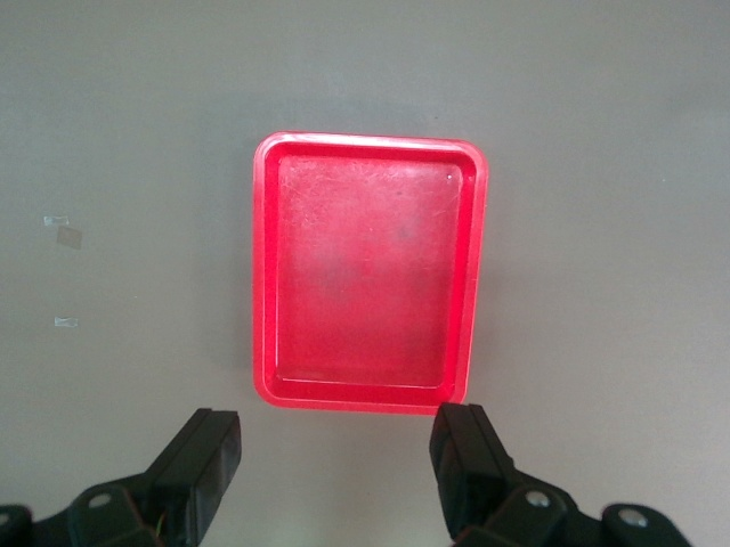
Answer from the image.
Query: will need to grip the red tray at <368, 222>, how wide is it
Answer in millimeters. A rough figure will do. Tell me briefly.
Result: Something like 264 mm.
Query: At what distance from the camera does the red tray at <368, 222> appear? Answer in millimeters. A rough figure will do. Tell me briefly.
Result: 535 mm, roughly.
